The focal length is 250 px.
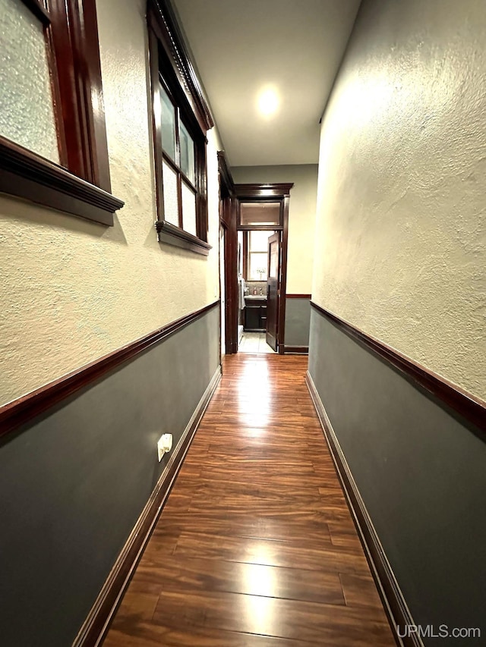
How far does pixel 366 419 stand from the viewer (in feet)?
3.93

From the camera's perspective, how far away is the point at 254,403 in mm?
2420

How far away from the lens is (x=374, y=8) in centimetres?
123

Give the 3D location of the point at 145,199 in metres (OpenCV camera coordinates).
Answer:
(-0.44, -0.56, 1.11)

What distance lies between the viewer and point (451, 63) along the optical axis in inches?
26.9

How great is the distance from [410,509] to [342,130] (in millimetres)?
2179

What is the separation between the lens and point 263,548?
1126 mm

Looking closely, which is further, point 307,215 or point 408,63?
point 307,215

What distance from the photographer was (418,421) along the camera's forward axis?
0.80m

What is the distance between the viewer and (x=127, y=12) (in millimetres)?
963

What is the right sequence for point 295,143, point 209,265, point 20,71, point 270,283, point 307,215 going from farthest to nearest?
point 270,283 > point 307,215 > point 295,143 > point 209,265 > point 20,71

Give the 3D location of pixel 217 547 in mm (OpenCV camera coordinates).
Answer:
(-117, 1027, 1129)

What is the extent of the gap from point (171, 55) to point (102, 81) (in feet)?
2.79

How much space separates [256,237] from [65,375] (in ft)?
21.2

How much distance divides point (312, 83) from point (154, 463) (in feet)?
9.73

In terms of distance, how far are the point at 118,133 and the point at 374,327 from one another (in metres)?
1.30

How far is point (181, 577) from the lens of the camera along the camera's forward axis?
1.01 metres

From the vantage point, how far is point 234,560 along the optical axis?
3.53ft

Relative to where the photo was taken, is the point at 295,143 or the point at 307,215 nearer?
the point at 295,143

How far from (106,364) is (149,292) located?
43cm

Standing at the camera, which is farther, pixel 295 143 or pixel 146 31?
pixel 295 143

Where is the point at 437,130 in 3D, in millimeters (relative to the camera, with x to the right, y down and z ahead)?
(580, -579, 737)

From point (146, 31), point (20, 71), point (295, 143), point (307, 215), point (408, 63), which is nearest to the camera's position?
point (20, 71)
